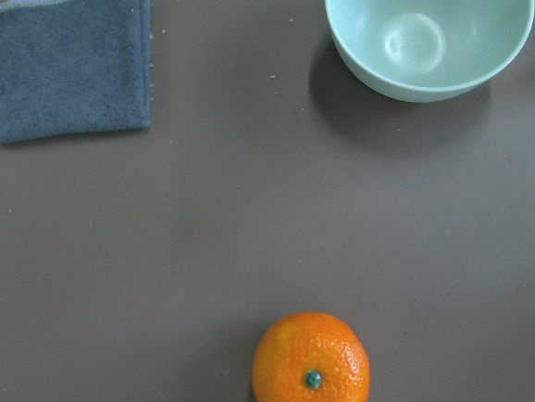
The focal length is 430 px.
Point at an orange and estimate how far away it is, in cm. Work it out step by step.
Pixel: (311, 369)
Edges: (252, 376), (368, 376)
Size in pixels = 368 − 252 = 116 px
True size ≈ 6.7 cm
Depth = focal length × true size ÷ size in pixels = 430 × 6.7 ÷ 116 = 24.8 cm
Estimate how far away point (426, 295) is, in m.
0.30
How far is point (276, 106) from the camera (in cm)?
32.8
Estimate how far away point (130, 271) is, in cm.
30.7
